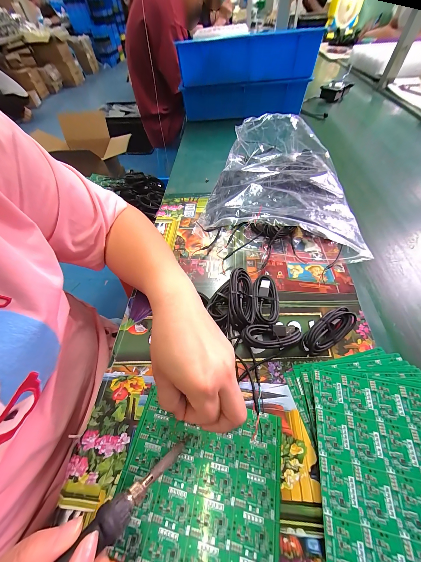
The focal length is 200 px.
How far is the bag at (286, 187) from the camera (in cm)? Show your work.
Endpoints: (198, 224), (357, 224)
True span ≈ 30.2 cm
Apparent span = 357 − 198 = 159 px
Distance = focal length × true span / apparent span = 200 × 30.2 / 159 = 38.0 cm
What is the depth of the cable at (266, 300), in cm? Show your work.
Endpoints: (264, 275), (268, 325)
True span ≈ 6.9 cm
Apparent span = √((268 − 264)² + (325 − 275)²) = 50 px
Distance = focal length × true span / apparent span = 200 × 6.9 / 50 = 27.6 cm
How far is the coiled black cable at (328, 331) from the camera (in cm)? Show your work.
Endpoints: (305, 352), (353, 313)
True span ≈ 7.6 cm
Apparent span = √((353 − 305)² + (352 − 313)²) = 62 px
Distance = focal length × true span / apparent span = 200 × 7.6 / 62 = 24.5 cm
